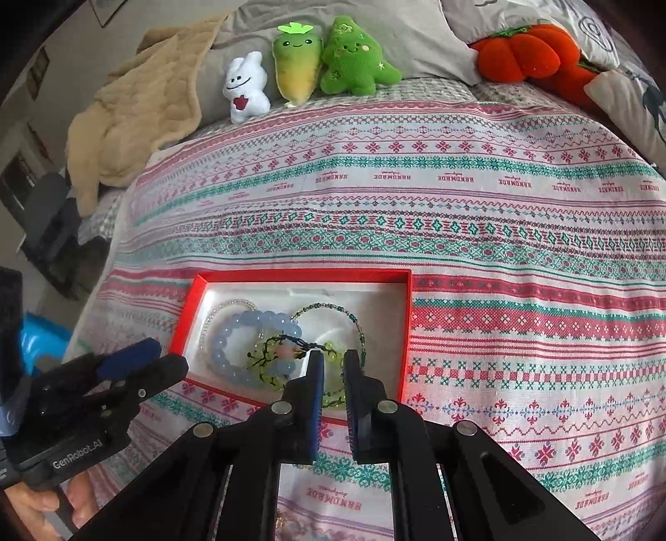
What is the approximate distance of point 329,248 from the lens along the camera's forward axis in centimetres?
22.4

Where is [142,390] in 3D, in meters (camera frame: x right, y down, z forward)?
(-0.107, 0.055, 0.106)

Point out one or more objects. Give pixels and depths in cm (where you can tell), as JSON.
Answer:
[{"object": "beige blanket", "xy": [133, 112]}, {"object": "green bracelet", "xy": [267, 362]}, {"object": "orange pumpkin plush", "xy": [525, 52]}, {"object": "cloth", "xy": [500, 250], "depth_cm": 18.7}]

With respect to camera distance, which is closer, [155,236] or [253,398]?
[253,398]

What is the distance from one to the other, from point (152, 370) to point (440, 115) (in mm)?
399

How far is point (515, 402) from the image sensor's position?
0.131 metres

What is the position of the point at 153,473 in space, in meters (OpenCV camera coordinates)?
(-0.048, 0.048, 0.043)

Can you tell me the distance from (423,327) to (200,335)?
0.182 metres

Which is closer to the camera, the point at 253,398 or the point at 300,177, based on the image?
the point at 253,398

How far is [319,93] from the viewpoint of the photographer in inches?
17.66

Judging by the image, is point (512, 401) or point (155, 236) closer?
point (512, 401)

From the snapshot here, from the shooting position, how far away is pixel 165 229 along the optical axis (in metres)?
0.322

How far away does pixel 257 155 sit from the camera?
0.339 metres

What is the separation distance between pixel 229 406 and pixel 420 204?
26.2cm

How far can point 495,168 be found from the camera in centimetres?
21.9

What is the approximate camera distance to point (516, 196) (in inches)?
8.17

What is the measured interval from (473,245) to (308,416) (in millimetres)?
198

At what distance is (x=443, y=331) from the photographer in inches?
6.95
